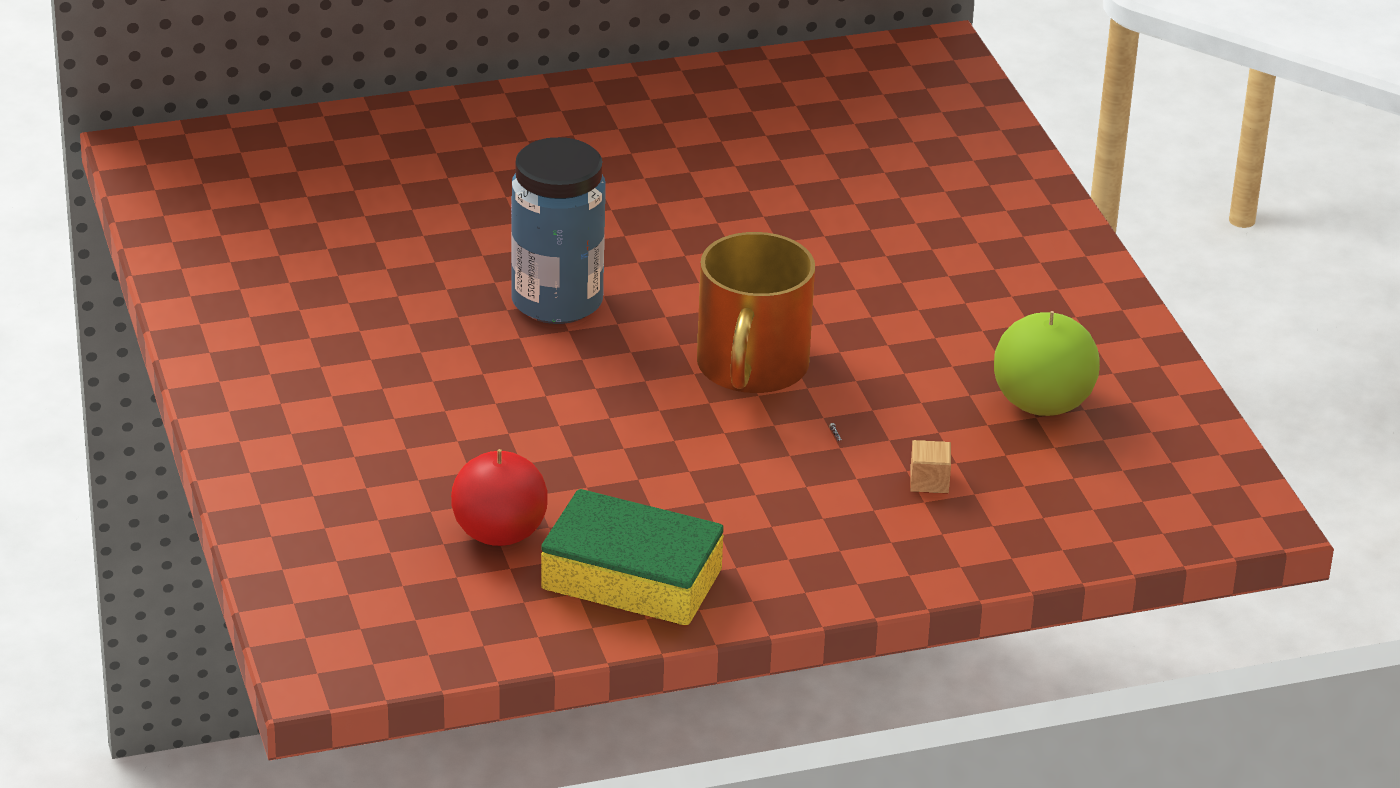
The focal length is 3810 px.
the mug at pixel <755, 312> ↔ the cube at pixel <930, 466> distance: 0.5 feet
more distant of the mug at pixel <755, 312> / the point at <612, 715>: the point at <612, 715>
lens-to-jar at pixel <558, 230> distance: 8.7 feet
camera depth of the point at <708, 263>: 8.7 feet
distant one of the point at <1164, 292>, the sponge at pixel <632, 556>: the point at <1164, 292>
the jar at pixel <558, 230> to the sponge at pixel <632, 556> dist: 1.0 feet
